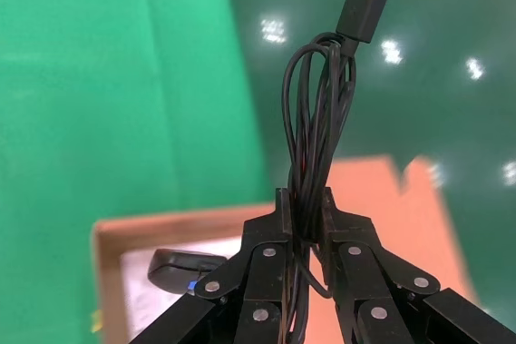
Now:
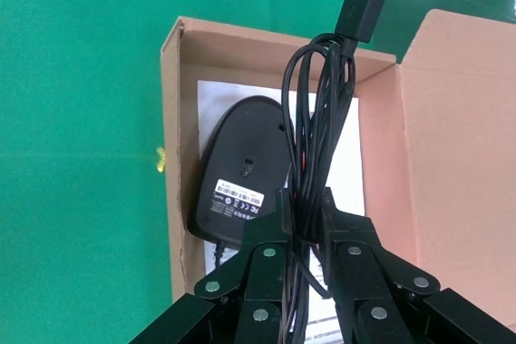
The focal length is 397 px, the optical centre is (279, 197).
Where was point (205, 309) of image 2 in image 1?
on the gripper
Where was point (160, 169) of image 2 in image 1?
[94, 331]
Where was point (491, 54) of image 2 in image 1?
[355, 186]
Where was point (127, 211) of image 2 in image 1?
out of view
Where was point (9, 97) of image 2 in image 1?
out of view
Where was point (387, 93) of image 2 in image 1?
hidden
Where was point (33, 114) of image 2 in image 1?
out of view
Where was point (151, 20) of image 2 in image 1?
[82, 218]
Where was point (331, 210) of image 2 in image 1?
on the gripper
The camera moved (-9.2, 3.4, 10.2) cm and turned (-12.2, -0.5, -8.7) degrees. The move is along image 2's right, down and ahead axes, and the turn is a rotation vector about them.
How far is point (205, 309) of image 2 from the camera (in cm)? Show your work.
In image 1: it moves with the camera, so can't triangulate
Depth by eye: about 9.3 cm
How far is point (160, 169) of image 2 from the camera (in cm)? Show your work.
In image 1: (94, 331)
Lens distortion: small
With the camera's turn undone = (94, 331) rotated by (12.2, 0.5, 8.7) degrees = (94, 214)
Shift in x = 94 - 160 = -66 px
Pixels from centre = 94 - 279 = -185 px
Depth = (focal length * move right - pixels from centre * move ahead) / shift = (397 * (-9.2) - (-185) * 10.2) / (-66) = (-3652.4 - (-1887)) / (-66) = -1765.4 / (-66) = 26.7 cm
